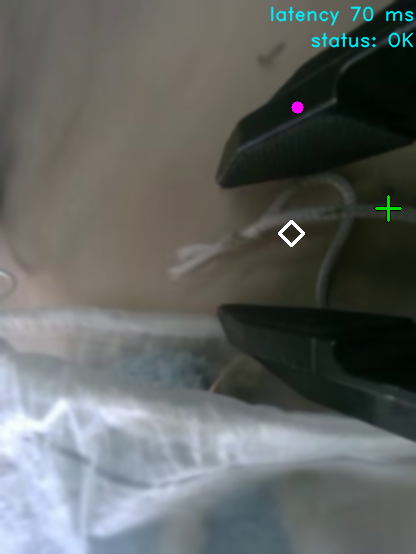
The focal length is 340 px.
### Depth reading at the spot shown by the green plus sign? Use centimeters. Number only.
8.4

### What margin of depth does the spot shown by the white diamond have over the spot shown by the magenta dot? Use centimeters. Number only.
3.3

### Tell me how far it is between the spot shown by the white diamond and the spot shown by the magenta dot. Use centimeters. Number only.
3.9

